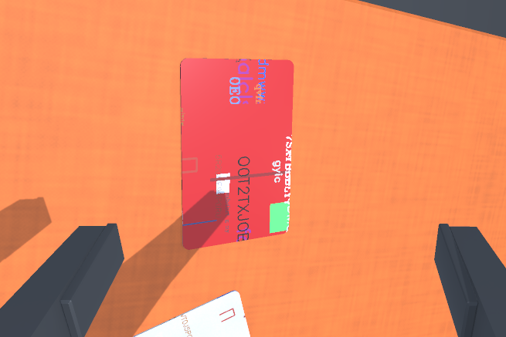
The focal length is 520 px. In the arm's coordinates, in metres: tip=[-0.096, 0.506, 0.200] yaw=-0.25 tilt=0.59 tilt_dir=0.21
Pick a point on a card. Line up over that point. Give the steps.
Card: pixel (235, 149)
Spot straight below the gripper: (162, 152)
Offset right in the image ~ 0.033 m
Offset up in the image ~ -0.002 m
Image right, in the arm's axes = (cos(yaw), sin(yaw)) = (cos(-0.25), sin(-0.25)) = (0.969, -0.247)
Image up, in the arm's axes = (-sin(yaw), cos(yaw)) = (0.247, 0.969)
Move = offset right * image right + offset up * image up = 0.033 * (0.969, -0.247) + (-0.002) * (0.247, 0.969) = (0.031, -0.010) m
Target = tip + move = (-0.096, 0.506) + (0.031, -0.010) = (-0.065, 0.496) m
Distance to move = sqrt(0.031**2 + (-0.010)**2) = 0.033 m
Lined up to begin with (within 0.02 m)? 0.033 >= 0.02, so no
